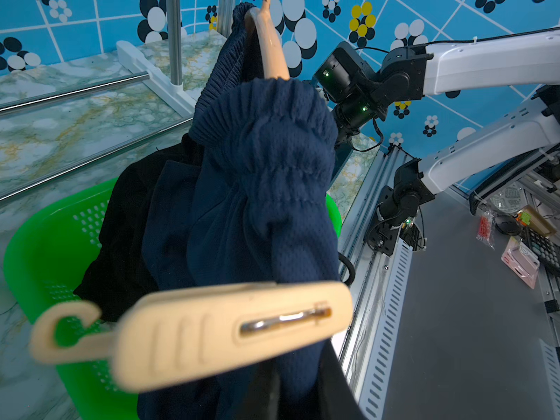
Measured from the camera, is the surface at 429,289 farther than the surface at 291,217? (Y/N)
Y
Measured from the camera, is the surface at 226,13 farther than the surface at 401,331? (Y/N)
Y
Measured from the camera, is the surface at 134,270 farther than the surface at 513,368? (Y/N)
N
